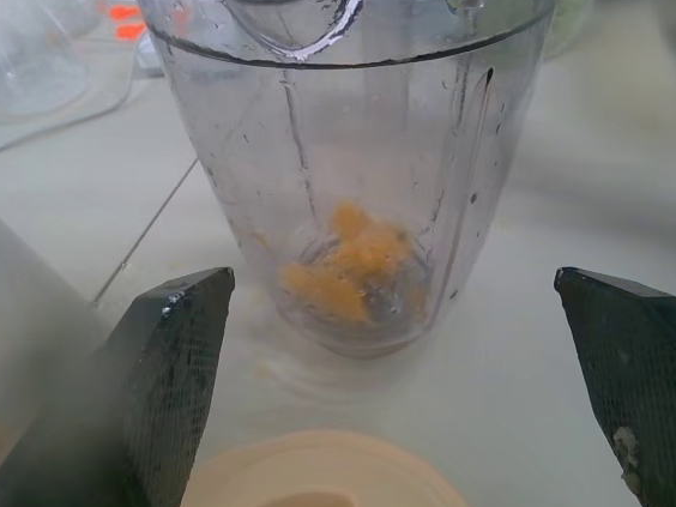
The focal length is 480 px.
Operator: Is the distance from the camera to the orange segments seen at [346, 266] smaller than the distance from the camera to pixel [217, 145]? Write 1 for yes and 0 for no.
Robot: 0
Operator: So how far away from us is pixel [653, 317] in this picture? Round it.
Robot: Somewhere near 7 cm.
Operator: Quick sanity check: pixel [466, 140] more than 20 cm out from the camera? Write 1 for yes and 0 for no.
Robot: 0
